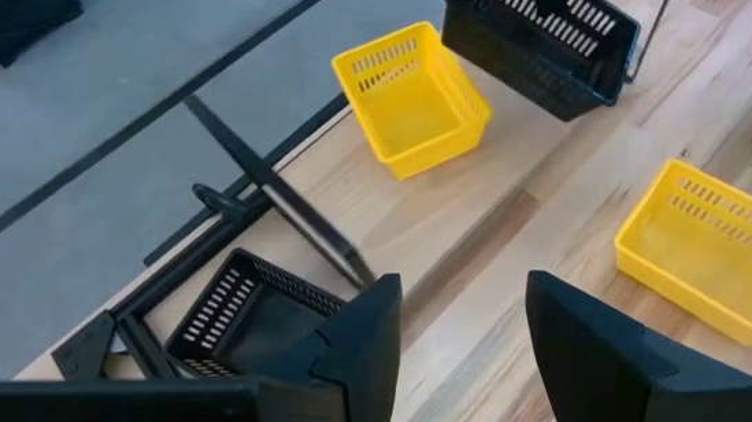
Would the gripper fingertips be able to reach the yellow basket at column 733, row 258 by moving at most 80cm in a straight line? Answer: Yes.
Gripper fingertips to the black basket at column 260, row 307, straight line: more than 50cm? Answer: No.
